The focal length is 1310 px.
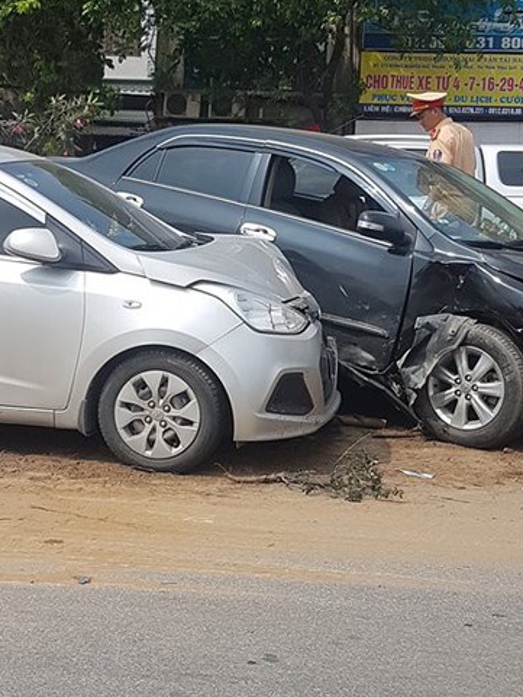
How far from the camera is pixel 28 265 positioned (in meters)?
6.72

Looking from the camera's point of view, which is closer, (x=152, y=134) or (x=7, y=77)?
(x=152, y=134)

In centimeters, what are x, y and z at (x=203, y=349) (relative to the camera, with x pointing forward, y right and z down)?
(648, -29, 1)

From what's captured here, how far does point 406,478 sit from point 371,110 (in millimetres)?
18531

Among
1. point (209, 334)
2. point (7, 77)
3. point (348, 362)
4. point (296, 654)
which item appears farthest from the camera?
point (7, 77)

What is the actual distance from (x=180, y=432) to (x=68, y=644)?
2241 mm

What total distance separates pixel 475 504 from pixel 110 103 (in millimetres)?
17675

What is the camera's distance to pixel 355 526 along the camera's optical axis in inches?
234

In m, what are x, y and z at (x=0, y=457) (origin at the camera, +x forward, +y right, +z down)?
(6.94, -1.38, 0.58)

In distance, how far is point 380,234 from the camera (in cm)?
784

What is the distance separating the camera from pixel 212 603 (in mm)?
4830

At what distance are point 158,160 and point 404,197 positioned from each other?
1770 millimetres

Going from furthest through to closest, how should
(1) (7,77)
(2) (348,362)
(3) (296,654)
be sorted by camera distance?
(1) (7,77)
(2) (348,362)
(3) (296,654)

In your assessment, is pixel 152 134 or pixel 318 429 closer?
pixel 318 429

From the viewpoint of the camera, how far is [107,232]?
695 cm

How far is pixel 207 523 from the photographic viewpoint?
19.3ft

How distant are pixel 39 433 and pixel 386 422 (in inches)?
83.5

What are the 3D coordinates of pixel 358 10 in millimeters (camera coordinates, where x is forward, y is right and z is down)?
(22835, 1714, -5957)

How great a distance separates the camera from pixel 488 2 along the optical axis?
23.5 m

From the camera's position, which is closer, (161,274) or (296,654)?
(296,654)

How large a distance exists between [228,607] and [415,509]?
1771 mm

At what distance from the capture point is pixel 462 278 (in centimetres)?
752

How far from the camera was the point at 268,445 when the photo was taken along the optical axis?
291 inches
